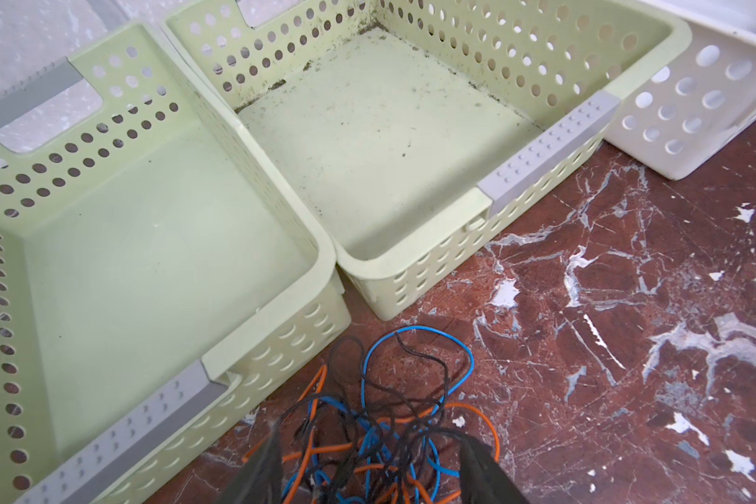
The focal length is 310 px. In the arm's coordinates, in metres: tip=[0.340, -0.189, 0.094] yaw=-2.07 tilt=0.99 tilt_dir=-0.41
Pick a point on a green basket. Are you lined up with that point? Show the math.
Green basket: at (135, 286)
Going straight down, the gripper lands at: (391, 457)
Offset right in the picture ~ -0.193 m
Offset up in the picture ~ 0.108 m
Picture right, in the arm's axes = (cos(yaw), sin(yaw)) = (cos(-2.07), sin(-2.07)) = (-0.479, -0.878)
Picture up, in the arm's axes = (-sin(yaw), cos(yaw)) = (0.878, -0.479)
Move = offset right * picture right + offset up * picture up = -0.193 * (-0.479, -0.878) + 0.108 * (0.878, -0.479) = (0.187, 0.118) m
Target = tip + move = (0.340, -0.189) + (0.187, 0.118) = (0.527, -0.071) m
Length of the move = sqrt(0.187**2 + 0.118**2) = 0.221 m
Lined up (within 0.02 m)? 0.221 >= 0.02, so no
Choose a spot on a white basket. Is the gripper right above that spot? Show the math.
White basket: at (728, 91)
Going straight down, the gripper lands at: (391, 457)
Offset right in the picture ~ 0.185 m
Offset up in the picture ~ 0.156 m
Picture right, in the arm's axes = (cos(yaw), sin(yaw)) = (cos(-2.07), sin(-2.07)) = (-0.479, -0.878)
Picture up, in the arm's axes = (-sin(yaw), cos(yaw)) = (0.878, -0.479)
Move = offset right * picture right + offset up * picture up = 0.185 * (-0.479, -0.878) + 0.156 * (0.878, -0.479) = (0.048, -0.237) m
Target = tip + move = (0.340, -0.189) + (0.048, -0.237) = (0.388, -0.426) m
Length of the move = sqrt(0.048**2 + (-0.237)**2) = 0.242 m
Lined up (within 0.02 m)? 0.242 >= 0.02, so no
